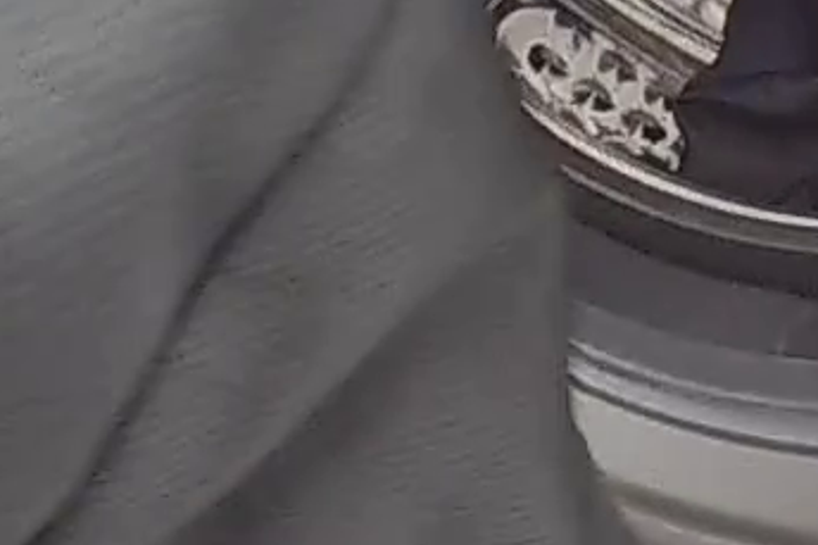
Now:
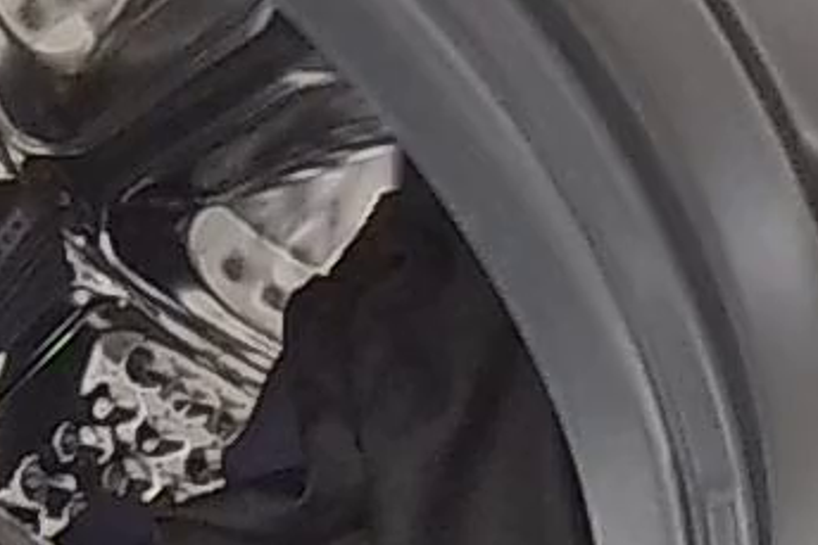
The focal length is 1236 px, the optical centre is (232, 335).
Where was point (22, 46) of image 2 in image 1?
out of view
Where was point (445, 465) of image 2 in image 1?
out of view
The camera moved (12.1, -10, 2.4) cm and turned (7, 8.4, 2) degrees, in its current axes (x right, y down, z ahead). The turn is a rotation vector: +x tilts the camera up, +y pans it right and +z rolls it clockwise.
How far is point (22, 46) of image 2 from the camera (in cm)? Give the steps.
In image 1: out of view, so can't triangulate
Estimated depth ~ 56.2 cm
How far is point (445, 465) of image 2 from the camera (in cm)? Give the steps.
In image 1: out of view, so can't triangulate
Estimated depth ~ 35.6 cm
